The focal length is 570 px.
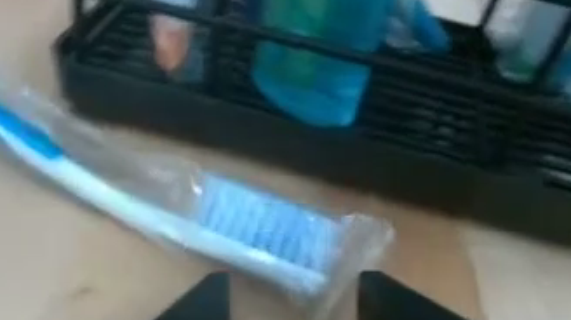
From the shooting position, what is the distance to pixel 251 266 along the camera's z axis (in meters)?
0.11

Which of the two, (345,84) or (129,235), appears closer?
(129,235)

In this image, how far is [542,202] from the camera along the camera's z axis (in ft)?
0.44

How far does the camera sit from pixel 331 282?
0.357ft

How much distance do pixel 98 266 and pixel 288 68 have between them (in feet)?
0.20

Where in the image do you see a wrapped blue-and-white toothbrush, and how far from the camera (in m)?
(61, 157), 0.119 m

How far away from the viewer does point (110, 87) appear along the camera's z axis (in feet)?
0.43

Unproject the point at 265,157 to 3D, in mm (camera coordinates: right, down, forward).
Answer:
(-5, -1, 137)

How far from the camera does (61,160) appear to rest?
0.12 meters

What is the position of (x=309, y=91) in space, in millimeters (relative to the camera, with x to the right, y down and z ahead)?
(5, -16, 135)

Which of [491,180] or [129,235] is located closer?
[129,235]

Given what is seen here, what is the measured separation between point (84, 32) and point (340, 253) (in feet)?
0.27

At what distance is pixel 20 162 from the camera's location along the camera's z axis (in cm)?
12.0

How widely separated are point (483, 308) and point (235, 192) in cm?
5.6

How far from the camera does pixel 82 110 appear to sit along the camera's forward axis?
0.14m

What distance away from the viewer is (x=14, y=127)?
0.389ft
